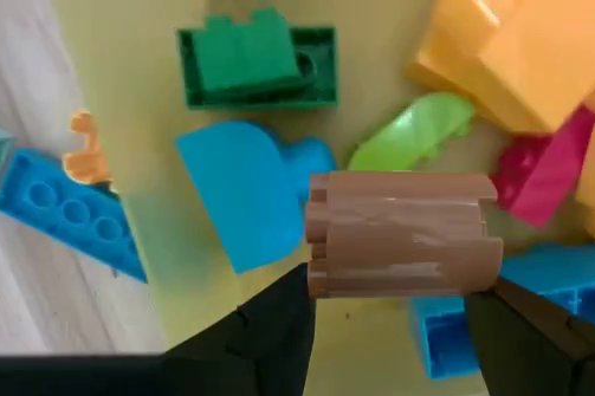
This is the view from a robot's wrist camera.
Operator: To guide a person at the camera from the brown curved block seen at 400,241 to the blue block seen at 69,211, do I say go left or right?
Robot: left
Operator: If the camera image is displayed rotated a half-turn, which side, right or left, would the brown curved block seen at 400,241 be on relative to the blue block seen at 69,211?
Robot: left
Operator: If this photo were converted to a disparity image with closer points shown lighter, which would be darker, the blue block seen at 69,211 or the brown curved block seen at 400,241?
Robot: the blue block
